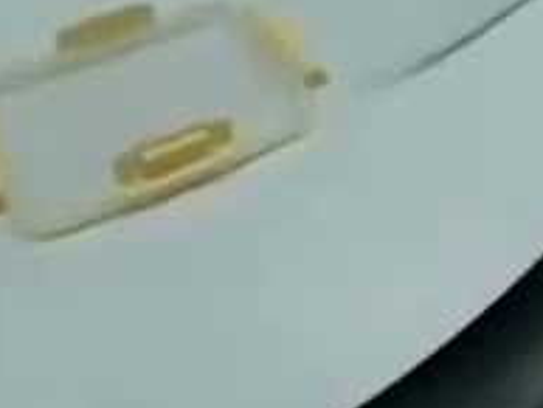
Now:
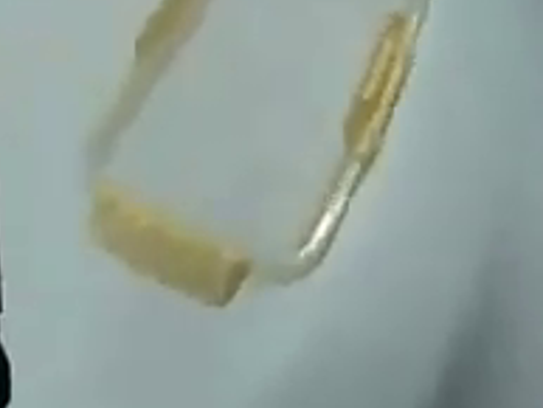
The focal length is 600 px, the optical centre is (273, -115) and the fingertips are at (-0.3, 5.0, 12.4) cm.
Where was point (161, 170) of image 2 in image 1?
[15, 117]
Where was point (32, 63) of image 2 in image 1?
[11, 16]
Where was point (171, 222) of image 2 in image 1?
out of view
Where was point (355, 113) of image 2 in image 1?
[129, 163]
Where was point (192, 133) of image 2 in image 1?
[54, 112]
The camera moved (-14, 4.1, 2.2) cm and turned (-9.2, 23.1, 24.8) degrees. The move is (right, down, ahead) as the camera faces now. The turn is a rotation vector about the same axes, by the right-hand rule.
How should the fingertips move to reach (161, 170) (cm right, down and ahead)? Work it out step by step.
Match in image 1: (15, 117)
Lens distortion: noticeable, but triangulation still works here
With the camera's turn undone = (15, 117) rotated by (9.2, -23.1, -24.8) degrees = (-167, 215)
Shift in x = -167 - 161 = -328 px
Pixels from centre = -167 - 273 = -440 px
Depth = (focal length × move right - pixels from centre × move ahead) / shift = (600 × (-14) - (-440) × 2.2) / (-328) = (-8400 - (-968)) / (-328) = -7432 / (-328) = 22.7 cm
Right of the camera ≈ -4.7 cm
Down from the camera ≈ 11.9 cm
From the fingertips = (right, down, depth) - fingertips = (-4.7, 11.9, 22.7) - (-0.3, 5.0, 12.4) = (-4.4, 6.9, 10.3) cm
Would closing now pinch that exact spot? no
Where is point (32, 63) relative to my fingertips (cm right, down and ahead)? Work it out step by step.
Match in image 1: (11, 16)
Lens distortion: noticeable, but triangulation still works here
With the camera's turn undone = (11, 16) rotated by (9.2, -23.1, -24.8) degrees = (-240, 123)
Shift in x = -240 - 32 = -272 px
Pixels from centre = -240 - 273 = -513 px
Depth = (focal length × move right - pixels from centre × move ahead) / shift = (600 × (-14) - (-513) × 2.2) / (-272) = (-8400 - (-1128.6)) / (-272) = -7271.4 / (-272) = 26.7 cm
Right of the camera ≈ -11.8 cm
Down from the camera ≈ 8.7 cm
From the fingertips = (right, down, depth) - fingertips = (-11.8, 8.7, 26.7) - (-0.3, 5.0, 12.4) = (-11.5, 3.7, 14.3) cm
Would closing now pinch that exact spot? no
